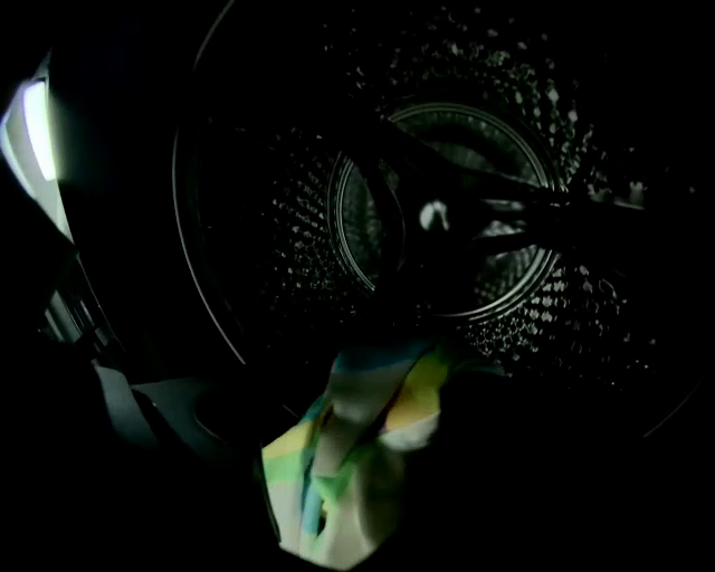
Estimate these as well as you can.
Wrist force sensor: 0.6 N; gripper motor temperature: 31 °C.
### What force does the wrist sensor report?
The wrist force sensor reports 0.6 N.

### Please tell me the depth of the point at (341, 160) as seen from the camera. In cm, please.
35.2 centimeters.

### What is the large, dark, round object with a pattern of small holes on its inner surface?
A washing machine or dryer drum

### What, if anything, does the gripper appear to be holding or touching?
No gripper contact is clearly visible

### distance from the dark perforated drum at pixel (469, 202) to the point at (324, 187)? In cm, please.
32.6 centimeters.

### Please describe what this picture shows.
The picture shows the dark interior of a perforated metal drum, with a crumpled, multicoloured cloth in white, green, yellow and blue at its lower edge.

